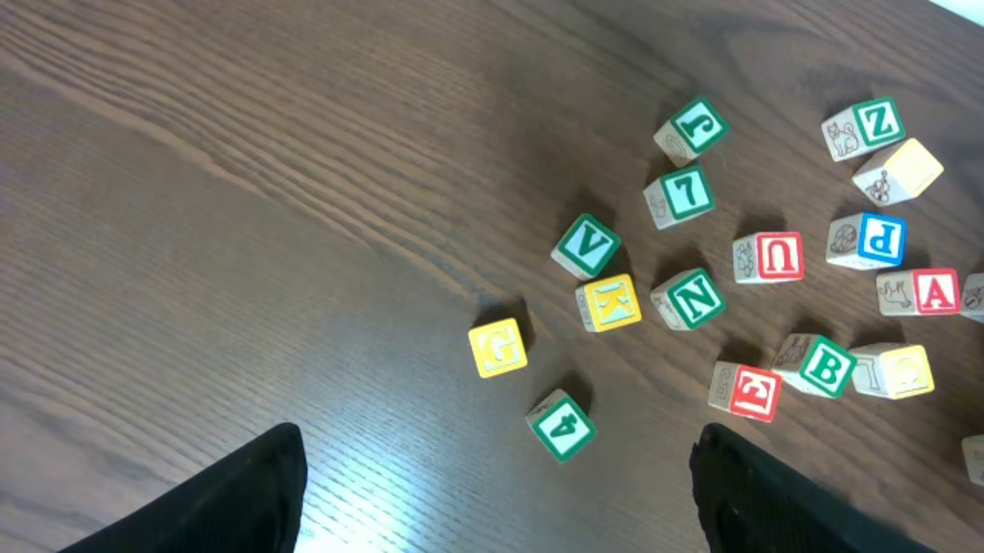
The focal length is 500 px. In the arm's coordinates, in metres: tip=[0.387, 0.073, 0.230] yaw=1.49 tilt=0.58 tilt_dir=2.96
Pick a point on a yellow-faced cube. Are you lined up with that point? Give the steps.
Yellow-faced cube: pixel (497, 347)
Going straight down, the gripper lands at: (471, 370)
Offset right in the picture ≈ 0.015 m
Offset up in the picture ≈ 0.015 m
Picture right, in the arm's axes = (cos(yaw), sin(yaw)) = (cos(1.49), sin(1.49)) = (0.081, 0.997)
Picture up, in the arm's axes = (-sin(yaw), cos(yaw)) = (-0.997, 0.081)
Move = offset right · picture right + offset up · picture up = 0.015 · (0.081, 0.997) + 0.015 · (-0.997, 0.081) = (-0.014, 0.016) m
Target = tip + move = (0.387, 0.073) + (-0.014, 0.016) = (0.373, 0.089) m
Length of the move = √((-0.014)² + 0.016²) = 0.021 m
Lined up (within 0.02 m)? 0.021 ≥ 0.02, so no
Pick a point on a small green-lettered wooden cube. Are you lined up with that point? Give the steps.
Small green-lettered wooden cube: pixel (558, 421)
Going straight down, the gripper lands at: (471, 370)
Offset right in the picture ≈ 0.053 m
Offset up in the picture ≈ -0.029 m
Picture right, in the arm's axes = (cos(yaw), sin(yaw)) = (cos(1.49), sin(1.49)) = (0.081, 0.997)
Picture up, in the arm's axes = (-sin(yaw), cos(yaw)) = (-0.997, 0.081)
Move = offset right · picture right + offset up · picture up = 0.053 · (0.081, 0.997) + (-0.029) · (-0.997, 0.081) = (0.033, 0.050) m
Target = tip + move = (0.387, 0.073) + (0.033, 0.050) = (0.420, 0.123) m
Length of the move = √(0.033² + 0.050²) = 0.060 m
Lined up (within 0.02 m)? 0.060 ≥ 0.02, so no
